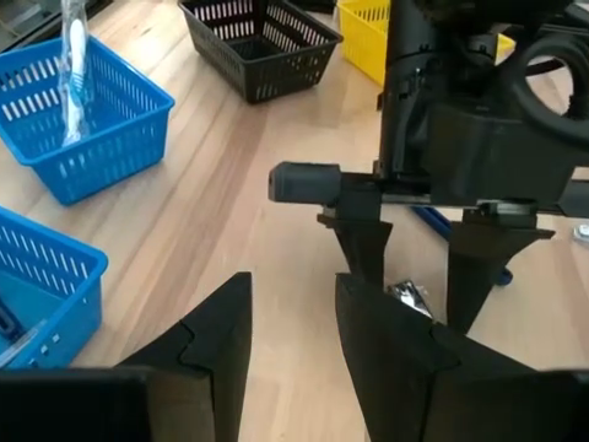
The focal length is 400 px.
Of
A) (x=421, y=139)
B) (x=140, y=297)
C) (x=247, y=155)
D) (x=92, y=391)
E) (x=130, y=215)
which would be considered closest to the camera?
(x=92, y=391)

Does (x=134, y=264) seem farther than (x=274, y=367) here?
Yes

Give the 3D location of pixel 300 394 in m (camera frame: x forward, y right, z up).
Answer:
(0.215, 0.003, -0.094)

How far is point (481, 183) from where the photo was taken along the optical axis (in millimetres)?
168

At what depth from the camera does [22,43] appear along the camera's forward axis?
0.400m

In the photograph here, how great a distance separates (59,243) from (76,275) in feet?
0.074

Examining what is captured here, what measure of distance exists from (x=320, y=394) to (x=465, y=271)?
0.108 meters

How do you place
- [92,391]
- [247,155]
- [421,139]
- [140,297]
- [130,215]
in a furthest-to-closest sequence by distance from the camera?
[247,155] > [130,215] > [140,297] > [421,139] > [92,391]

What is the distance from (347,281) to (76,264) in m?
0.165

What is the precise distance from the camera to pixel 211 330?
0.071m

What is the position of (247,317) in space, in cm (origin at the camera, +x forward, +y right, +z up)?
(9.1, -1.1, -2.2)

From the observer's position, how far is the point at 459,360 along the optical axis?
2.44 inches

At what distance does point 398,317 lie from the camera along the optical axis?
7.8 cm

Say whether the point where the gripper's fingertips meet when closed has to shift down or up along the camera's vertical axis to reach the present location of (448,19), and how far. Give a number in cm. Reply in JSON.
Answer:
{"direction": "up", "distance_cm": 10.9}

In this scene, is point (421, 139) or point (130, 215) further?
point (130, 215)

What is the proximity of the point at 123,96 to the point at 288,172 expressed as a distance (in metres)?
0.211

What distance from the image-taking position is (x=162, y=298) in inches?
9.57

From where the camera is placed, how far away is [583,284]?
28.9 cm

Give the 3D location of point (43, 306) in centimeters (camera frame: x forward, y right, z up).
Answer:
(22.9, -15.4, -5.2)

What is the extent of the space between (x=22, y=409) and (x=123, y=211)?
10.83 inches

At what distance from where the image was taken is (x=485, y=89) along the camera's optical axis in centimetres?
19.8

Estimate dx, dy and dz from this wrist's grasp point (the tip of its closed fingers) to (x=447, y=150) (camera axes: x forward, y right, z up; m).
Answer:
(0.067, 0.065, 0.050)

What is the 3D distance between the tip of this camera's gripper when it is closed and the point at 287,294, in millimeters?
149

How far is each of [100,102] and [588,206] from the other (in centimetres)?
38.2

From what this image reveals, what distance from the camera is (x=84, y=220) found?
0.277m

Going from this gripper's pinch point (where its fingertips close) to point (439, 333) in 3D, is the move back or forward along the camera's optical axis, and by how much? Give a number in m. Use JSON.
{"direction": "back", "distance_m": 0.038}
